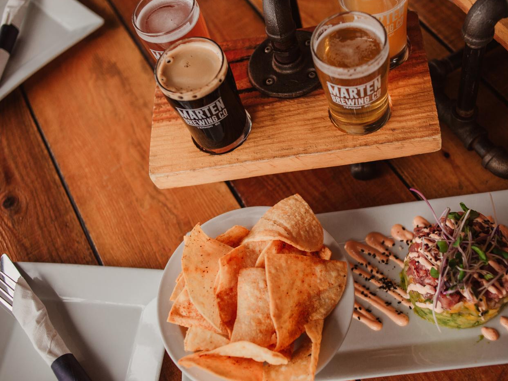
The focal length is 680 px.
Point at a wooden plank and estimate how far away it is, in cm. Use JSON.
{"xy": [298, 127], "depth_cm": 59.5}
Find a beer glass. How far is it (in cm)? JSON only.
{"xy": [353, 70], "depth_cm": 50.5}
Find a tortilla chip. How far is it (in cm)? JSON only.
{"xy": [203, 272], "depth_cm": 57.0}
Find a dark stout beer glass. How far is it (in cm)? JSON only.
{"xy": [204, 94], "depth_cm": 52.5}
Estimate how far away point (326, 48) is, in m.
0.538
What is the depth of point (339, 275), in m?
0.564
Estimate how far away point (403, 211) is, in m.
0.648
